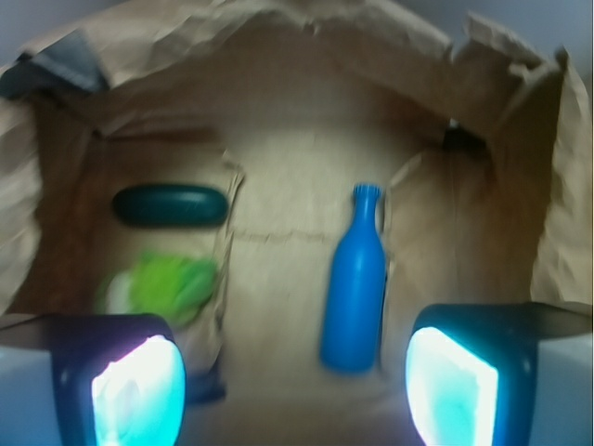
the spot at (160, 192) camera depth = 7.2 inches
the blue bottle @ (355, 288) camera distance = 6.9 inches
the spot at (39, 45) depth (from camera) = 3.8 inches
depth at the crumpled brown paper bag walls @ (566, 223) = 4.0 inches
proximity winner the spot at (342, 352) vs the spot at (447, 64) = The spot at (447, 64)
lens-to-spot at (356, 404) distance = 7.4 inches
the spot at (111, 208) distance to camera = 7.4 inches
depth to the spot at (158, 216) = 7.3 inches
